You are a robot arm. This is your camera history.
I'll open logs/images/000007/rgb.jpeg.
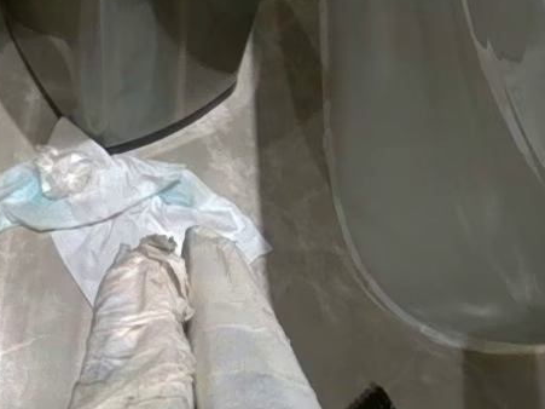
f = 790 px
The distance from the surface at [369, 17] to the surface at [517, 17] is 309 mm.
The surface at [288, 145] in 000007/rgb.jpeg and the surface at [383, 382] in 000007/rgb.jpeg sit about 251 mm from each other.
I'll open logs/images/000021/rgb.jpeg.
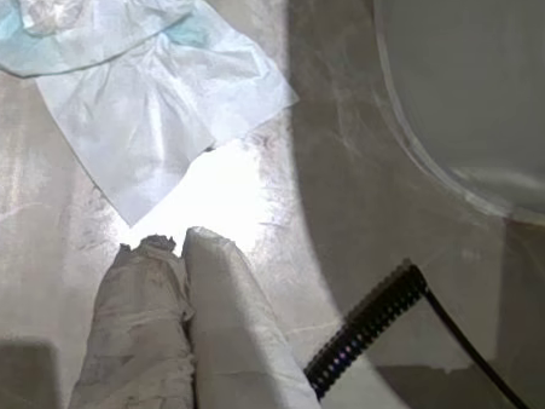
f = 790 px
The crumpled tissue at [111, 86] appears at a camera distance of 624 mm.
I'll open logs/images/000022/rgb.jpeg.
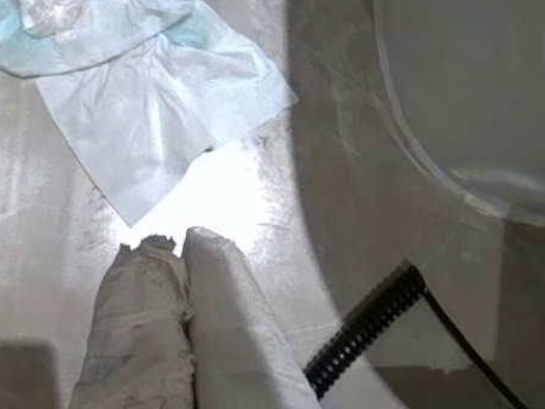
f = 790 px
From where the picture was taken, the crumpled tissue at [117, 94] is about 624 mm away.
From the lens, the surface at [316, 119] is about 669 mm away.
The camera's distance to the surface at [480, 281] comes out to 687 mm.
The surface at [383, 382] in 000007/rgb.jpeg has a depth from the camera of 750 mm.
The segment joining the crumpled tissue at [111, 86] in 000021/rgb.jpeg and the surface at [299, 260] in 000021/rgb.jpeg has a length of 206 mm.
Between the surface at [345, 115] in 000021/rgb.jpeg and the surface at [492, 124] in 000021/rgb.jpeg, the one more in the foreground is the surface at [492, 124] in 000021/rgb.jpeg.
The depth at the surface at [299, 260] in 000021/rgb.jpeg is 654 mm.
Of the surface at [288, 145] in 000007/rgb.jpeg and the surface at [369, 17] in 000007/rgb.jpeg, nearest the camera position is the surface at [369, 17] in 000007/rgb.jpeg.
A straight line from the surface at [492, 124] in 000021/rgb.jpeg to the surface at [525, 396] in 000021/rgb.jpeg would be 260 mm long.
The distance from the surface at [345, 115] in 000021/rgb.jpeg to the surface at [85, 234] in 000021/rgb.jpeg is 233 mm.
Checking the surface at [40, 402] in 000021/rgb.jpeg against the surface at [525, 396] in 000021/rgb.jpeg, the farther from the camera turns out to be the surface at [525, 396] in 000021/rgb.jpeg.
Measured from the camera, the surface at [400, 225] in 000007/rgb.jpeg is 685 mm away.
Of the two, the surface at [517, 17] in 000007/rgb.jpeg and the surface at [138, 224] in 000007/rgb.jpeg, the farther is the surface at [138, 224] in 000007/rgb.jpeg.
